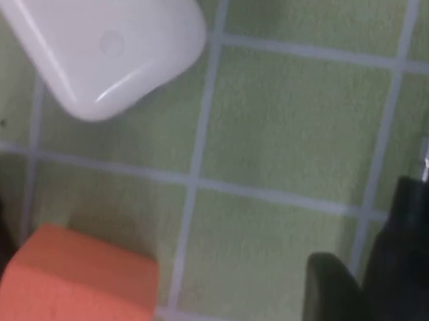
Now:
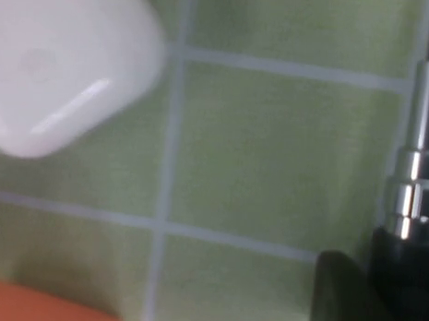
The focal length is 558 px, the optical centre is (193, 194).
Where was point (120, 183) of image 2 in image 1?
[161, 145]
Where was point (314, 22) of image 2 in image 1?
[323, 13]
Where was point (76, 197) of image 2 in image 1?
[124, 157]
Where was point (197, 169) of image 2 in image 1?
[226, 133]
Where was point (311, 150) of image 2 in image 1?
[320, 118]
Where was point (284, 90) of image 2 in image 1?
[298, 68]
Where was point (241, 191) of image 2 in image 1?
[261, 152]
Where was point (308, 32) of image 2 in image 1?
[318, 21]
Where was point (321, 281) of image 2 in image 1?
on the gripper
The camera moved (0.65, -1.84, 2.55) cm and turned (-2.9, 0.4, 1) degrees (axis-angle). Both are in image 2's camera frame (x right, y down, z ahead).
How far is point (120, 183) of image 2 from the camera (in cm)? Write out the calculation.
In image 1: (161, 145)
Lens distortion: small
Corrected for the turn = (161, 145) rotated by (2.9, -0.4, -1) degrees = (156, 117)
Shift in y = 117 − 183 = -66 px
Pixels from centre = 117 − 194 = -77 px
Depth = (focal length × move down − pixels from centre × move ahead) ÷ shift = (558 × (-1.84) − (-77) × 2.55) ÷ (-66) = (-1026.72 − (-196.35)) ÷ (-66) = -830.37 ÷ (-66) = 12.6 cm
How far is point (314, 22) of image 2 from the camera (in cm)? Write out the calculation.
In image 1: (323, 13)
Lens distortion: small
Corrected for the turn = (323, 13) rotated by (2.9, -0.4, -1) degrees = (318, -21)
Shift in y = -21 − 22 = -43 px
Pixels from centre = -21 − 194 = -215 px
Depth = (focal length × move down − pixels from centre × move ahead) ÷ shift = (558 × (-1.84) − (-215) × 2.55) ÷ (-43) = (-1026.72 − (-548.25)) ÷ (-43) = -478.47 ÷ (-43) = 11.1 cm
